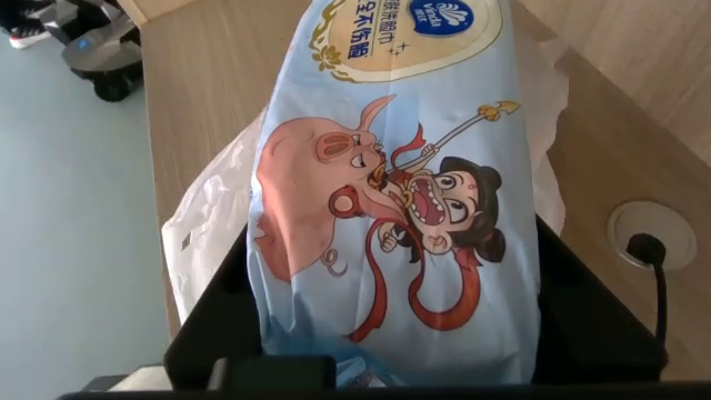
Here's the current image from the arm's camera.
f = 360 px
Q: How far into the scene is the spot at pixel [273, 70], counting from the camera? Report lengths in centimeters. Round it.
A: 48 centimeters
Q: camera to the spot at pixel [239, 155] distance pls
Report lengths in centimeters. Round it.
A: 30 centimeters
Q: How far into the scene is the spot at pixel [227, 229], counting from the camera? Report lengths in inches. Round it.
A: 10 inches
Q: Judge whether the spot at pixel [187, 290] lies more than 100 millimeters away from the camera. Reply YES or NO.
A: YES
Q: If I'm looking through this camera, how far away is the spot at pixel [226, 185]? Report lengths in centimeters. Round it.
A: 28 centimeters
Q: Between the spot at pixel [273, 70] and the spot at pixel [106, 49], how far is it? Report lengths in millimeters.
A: 1315 millimeters
